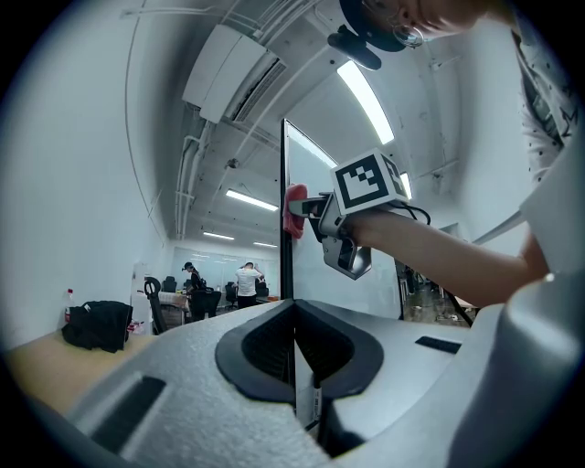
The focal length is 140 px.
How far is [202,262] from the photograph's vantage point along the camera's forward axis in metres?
4.292

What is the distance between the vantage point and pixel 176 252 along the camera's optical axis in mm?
4080

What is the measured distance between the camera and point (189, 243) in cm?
435.3

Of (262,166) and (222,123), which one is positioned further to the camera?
(262,166)

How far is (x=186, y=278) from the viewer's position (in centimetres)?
395.3

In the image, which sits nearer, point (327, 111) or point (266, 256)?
point (327, 111)

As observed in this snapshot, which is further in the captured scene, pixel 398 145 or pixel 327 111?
pixel 398 145

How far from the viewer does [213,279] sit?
4.242m

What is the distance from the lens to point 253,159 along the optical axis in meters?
2.691

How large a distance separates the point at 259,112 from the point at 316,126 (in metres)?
0.938

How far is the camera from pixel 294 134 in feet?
1.409

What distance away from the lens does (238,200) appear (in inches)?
156.97

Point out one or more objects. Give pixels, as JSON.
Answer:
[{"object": "thin vertical strip", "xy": [281, 220]}]

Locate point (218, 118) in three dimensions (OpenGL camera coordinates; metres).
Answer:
(-0.841, 1.297, -1.207)

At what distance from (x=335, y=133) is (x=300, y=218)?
8.303ft

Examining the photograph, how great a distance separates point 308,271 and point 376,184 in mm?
207

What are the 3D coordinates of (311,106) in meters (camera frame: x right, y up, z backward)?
(0.289, 1.845, -1.615)

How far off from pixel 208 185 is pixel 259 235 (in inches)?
104.67
